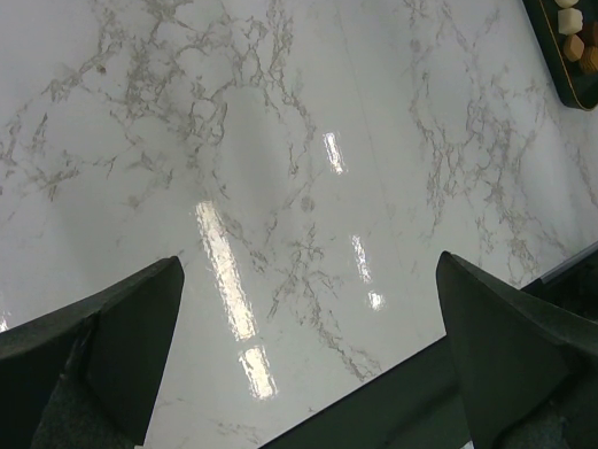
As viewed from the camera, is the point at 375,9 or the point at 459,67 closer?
the point at 375,9

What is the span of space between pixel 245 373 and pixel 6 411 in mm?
293

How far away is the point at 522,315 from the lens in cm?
9.2

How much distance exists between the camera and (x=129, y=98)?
30.4 cm

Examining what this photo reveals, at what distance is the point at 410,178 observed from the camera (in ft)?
1.38

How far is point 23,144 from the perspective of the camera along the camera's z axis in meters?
0.28

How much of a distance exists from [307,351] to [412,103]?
246 mm

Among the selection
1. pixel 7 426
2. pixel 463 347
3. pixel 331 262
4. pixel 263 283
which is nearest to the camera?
pixel 7 426

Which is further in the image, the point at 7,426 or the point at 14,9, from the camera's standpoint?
the point at 14,9

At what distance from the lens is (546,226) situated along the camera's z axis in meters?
0.52

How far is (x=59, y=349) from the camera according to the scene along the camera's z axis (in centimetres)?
8.0

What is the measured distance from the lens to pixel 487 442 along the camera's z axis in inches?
4.29

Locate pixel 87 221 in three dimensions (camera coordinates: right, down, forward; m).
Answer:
(-0.136, -0.002, 0.293)

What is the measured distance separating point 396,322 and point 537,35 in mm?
377

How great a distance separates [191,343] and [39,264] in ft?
0.37

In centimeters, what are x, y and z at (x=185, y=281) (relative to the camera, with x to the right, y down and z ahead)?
(-8.1, 4.1, 32.4)

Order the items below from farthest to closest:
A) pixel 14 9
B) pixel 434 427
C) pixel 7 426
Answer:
pixel 434 427, pixel 14 9, pixel 7 426

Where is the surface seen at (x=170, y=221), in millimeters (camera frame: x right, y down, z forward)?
(-90, -3, 318)

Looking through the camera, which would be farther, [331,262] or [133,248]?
[331,262]

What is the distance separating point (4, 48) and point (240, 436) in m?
0.31

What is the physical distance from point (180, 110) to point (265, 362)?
200 mm

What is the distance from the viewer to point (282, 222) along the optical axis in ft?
1.18

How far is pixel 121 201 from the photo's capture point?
0.994 feet
